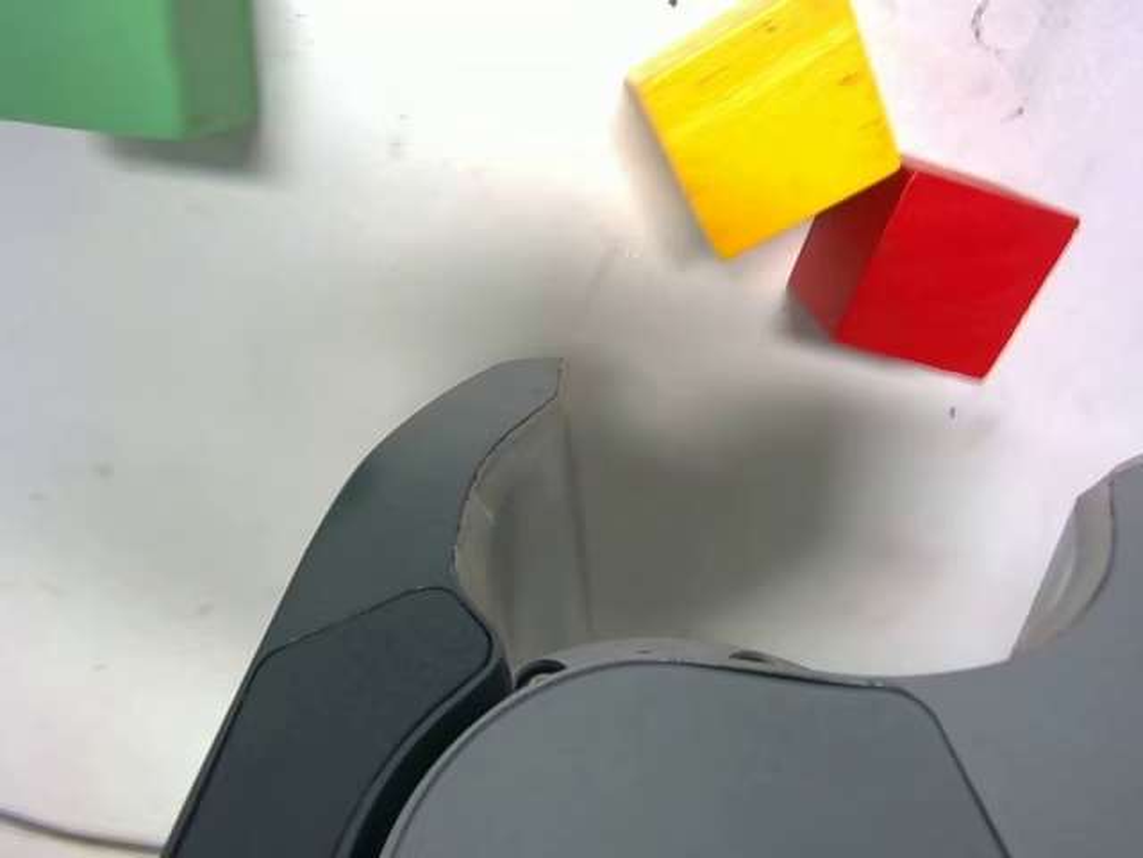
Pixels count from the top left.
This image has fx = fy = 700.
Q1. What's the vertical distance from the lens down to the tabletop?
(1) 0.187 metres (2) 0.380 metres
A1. 1

